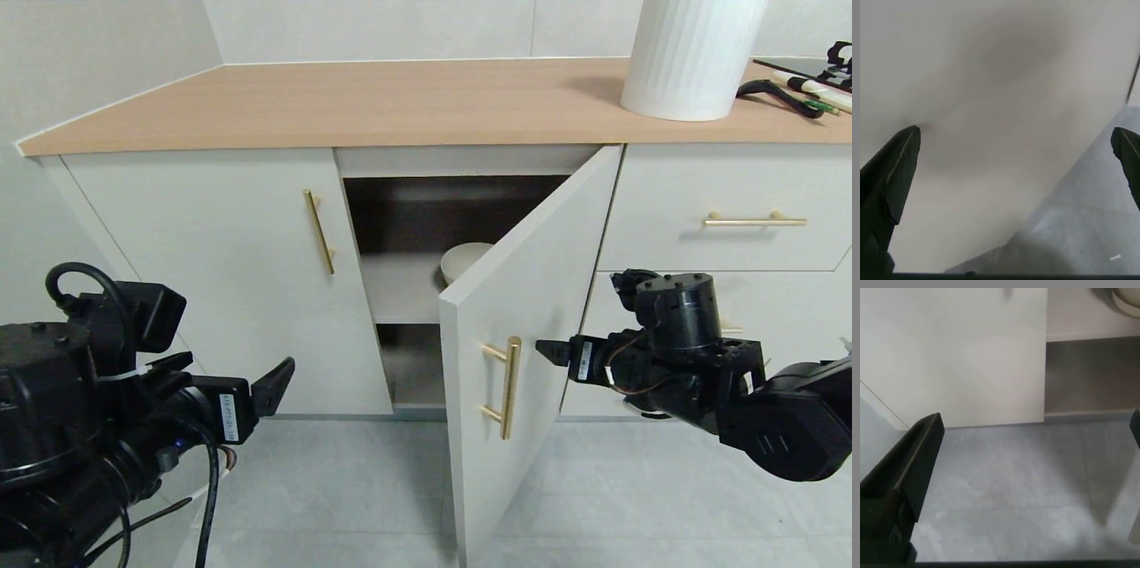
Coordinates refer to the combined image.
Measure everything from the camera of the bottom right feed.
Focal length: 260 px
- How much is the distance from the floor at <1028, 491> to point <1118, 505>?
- about 26.2 cm
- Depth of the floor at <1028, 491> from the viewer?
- about 74.1 cm
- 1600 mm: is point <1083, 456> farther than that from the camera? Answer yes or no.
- no
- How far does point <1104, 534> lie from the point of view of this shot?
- about 66.8 cm
